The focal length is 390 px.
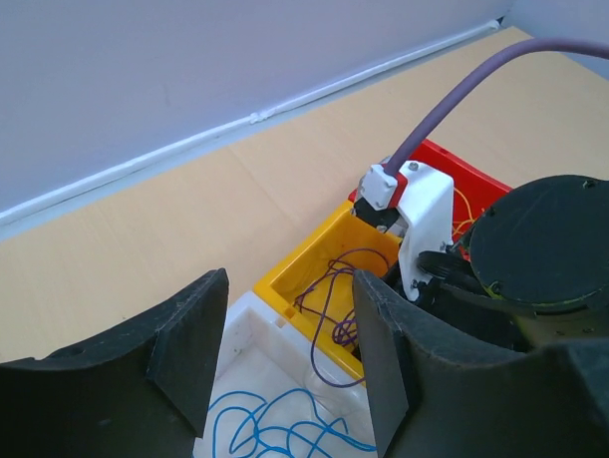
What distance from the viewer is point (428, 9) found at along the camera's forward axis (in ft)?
1.929

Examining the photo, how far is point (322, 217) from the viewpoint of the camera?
428mm

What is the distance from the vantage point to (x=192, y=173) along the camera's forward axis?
0.449m

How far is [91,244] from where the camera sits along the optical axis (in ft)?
1.263

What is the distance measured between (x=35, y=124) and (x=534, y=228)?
1.341 feet

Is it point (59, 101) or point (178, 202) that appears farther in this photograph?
point (178, 202)

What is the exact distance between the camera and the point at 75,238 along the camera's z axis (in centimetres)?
38.7

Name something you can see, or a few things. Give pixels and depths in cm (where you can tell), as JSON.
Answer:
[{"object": "white rail", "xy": [283, 107], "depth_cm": 53.2}, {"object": "yellow bin", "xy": [312, 249], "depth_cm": 31.9}, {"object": "red bin", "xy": [452, 170]}, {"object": "white bin", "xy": [244, 322], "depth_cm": 28.9}]

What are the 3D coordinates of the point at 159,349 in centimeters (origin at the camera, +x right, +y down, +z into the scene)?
(-3.1, 2.6, 8.3)

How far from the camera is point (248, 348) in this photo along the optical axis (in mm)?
332

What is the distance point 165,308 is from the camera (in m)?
0.102

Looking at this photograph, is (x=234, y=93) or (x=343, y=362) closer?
(x=343, y=362)

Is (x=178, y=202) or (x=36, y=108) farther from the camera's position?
(x=178, y=202)

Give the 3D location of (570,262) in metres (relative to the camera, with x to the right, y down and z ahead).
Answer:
(0.089, 0.011, 0.129)

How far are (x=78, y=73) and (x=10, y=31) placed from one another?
57 millimetres

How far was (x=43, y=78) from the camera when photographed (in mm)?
335

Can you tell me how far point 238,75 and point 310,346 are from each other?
33.6cm

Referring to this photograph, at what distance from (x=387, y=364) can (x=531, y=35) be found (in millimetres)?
825
